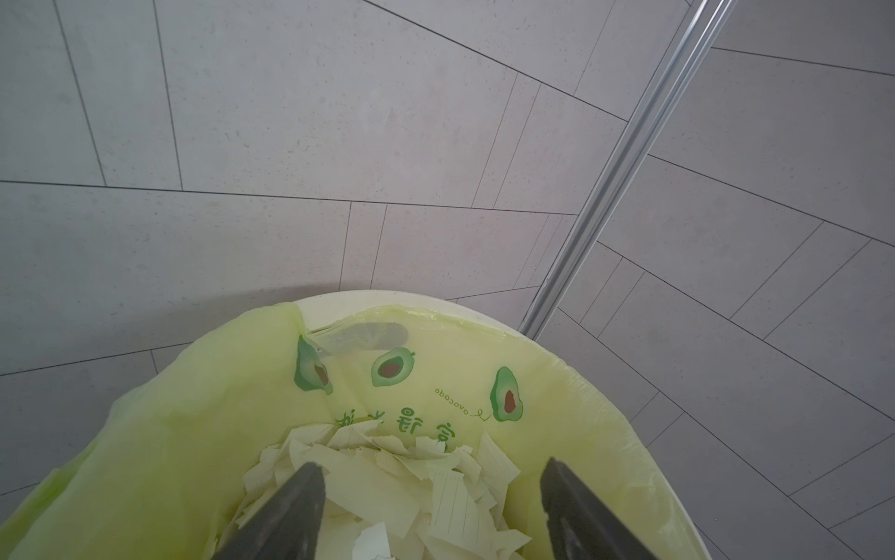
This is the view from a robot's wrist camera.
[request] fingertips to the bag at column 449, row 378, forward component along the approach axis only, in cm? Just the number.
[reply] 14.4
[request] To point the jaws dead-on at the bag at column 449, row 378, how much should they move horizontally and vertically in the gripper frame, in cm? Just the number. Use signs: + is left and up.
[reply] [-1.2, -9.1]
